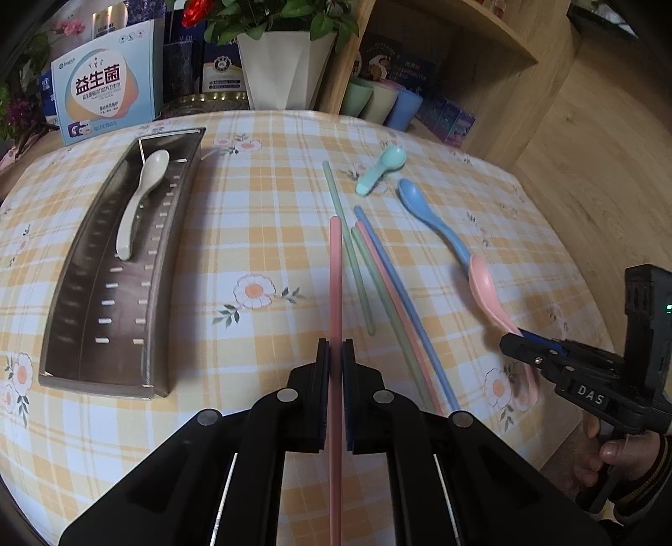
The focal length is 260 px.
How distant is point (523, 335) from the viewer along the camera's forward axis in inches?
6.86

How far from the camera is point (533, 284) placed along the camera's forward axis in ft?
0.974

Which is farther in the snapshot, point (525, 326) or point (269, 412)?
point (525, 326)

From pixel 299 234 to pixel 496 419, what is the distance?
0.247 m

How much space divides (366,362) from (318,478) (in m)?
0.089

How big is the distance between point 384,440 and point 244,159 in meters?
0.319

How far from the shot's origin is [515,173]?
558 millimetres

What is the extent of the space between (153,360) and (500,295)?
1.073 ft

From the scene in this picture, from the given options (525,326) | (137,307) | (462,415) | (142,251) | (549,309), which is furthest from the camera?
(549,309)

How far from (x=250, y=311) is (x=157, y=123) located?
1.328 feet

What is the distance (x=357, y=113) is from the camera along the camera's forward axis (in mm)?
439

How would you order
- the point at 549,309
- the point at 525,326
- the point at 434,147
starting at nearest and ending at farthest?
1. the point at 525,326
2. the point at 549,309
3. the point at 434,147

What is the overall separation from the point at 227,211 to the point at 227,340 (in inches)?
5.08

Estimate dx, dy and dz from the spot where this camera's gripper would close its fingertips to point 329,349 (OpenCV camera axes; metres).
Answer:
(-0.002, -0.001, -0.010)

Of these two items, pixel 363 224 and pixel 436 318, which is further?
pixel 363 224

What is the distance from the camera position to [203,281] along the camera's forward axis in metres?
0.180

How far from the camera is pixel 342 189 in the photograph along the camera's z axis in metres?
0.289

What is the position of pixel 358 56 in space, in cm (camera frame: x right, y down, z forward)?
(5.8, -53.4, 44.8)

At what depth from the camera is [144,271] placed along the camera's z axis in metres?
0.169

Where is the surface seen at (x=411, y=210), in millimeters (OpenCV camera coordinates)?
(92, -82, 291)

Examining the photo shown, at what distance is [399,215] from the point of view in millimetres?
288

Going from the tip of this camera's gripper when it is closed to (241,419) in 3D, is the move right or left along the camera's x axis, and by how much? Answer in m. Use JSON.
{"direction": "left", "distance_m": 0.030}

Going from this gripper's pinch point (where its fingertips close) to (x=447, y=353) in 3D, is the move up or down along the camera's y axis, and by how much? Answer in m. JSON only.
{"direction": "down", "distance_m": 0.027}

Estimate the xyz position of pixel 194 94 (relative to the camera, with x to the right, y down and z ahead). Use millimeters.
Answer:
(-340, -447, 438)

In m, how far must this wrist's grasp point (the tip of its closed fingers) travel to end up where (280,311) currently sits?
0.066

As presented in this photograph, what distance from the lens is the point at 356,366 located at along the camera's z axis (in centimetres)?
10.0

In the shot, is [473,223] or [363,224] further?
[473,223]
